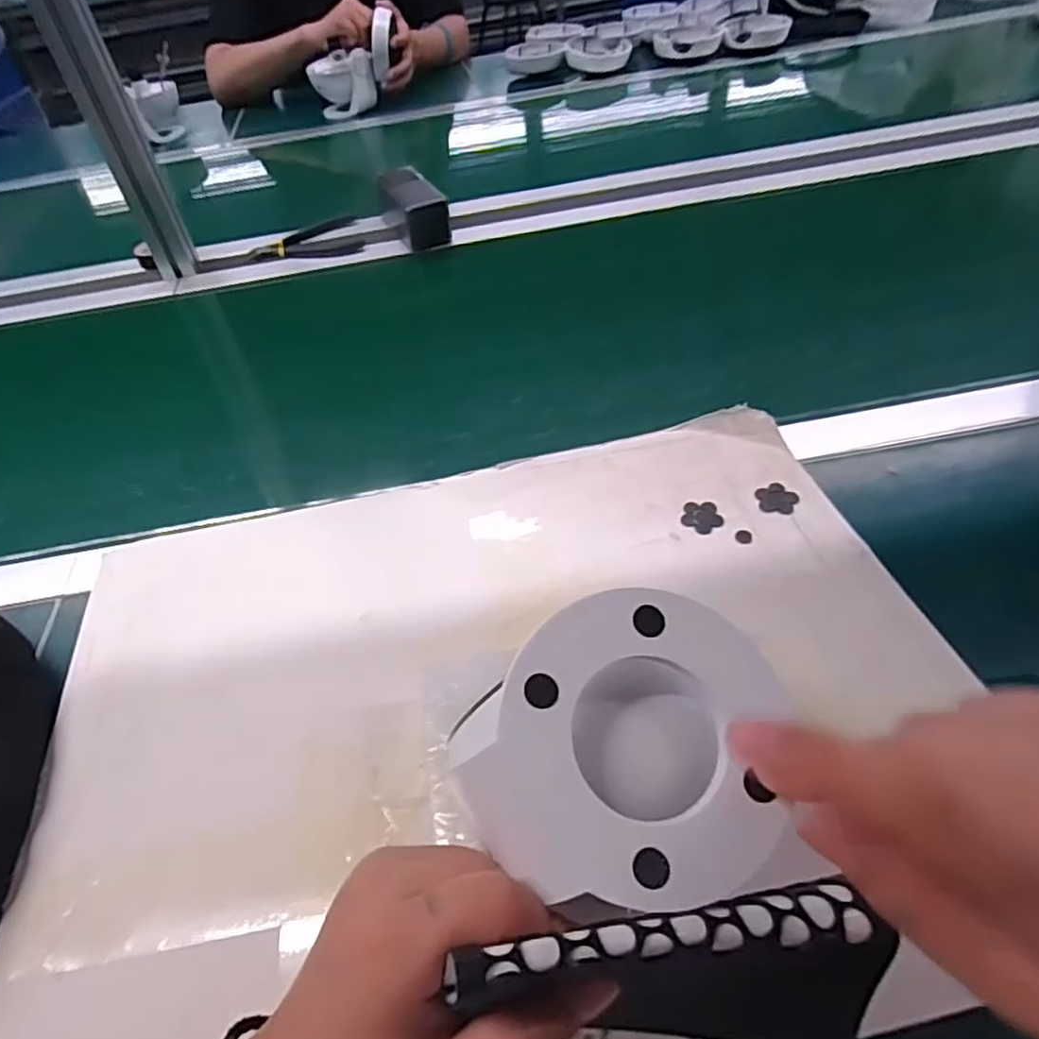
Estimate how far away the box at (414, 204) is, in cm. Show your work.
Opposite edges: (404, 166), (427, 251)
True size ≈ 10.6 cm
Size in the image = sqrt((427 - 404)^2 + (251 - 166)^2) = 88 px
Focal length ≈ 630 px
Distance = focal length * true size / size in the image = 630 * 10.6 / 88 = 75.9 cm
